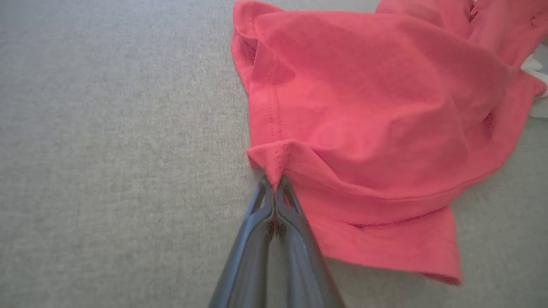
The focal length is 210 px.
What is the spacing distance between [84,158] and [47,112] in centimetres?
4.1

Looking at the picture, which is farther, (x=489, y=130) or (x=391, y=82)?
(x=489, y=130)

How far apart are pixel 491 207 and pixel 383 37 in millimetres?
132

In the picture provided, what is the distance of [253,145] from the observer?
0.381ft

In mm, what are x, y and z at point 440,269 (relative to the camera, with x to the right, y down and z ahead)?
(76, 49, 92)

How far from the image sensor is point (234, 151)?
0.382 ft

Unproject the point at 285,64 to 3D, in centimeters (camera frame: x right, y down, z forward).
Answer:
(0.8, -6.8, 14.2)

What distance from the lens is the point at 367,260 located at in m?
0.10

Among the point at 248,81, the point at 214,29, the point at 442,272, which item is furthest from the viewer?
the point at 214,29

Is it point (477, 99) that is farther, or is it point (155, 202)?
point (477, 99)

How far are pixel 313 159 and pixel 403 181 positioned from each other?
5.3 centimetres

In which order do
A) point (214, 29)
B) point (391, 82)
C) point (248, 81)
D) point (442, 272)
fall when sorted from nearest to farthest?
point (442, 272) < point (391, 82) < point (248, 81) < point (214, 29)

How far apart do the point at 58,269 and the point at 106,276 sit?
20mm

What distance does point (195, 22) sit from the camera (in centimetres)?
16.9

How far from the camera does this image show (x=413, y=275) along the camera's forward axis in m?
0.11

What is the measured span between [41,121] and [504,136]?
0.942 ft

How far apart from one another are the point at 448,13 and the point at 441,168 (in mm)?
224

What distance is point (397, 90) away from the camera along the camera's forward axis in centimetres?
11.2

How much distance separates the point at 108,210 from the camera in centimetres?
9.2

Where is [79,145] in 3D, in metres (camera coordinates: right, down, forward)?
(-0.100, -0.009, 0.103)

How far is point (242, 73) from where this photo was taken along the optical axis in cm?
14.1

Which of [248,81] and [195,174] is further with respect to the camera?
[248,81]

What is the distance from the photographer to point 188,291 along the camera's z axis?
86mm
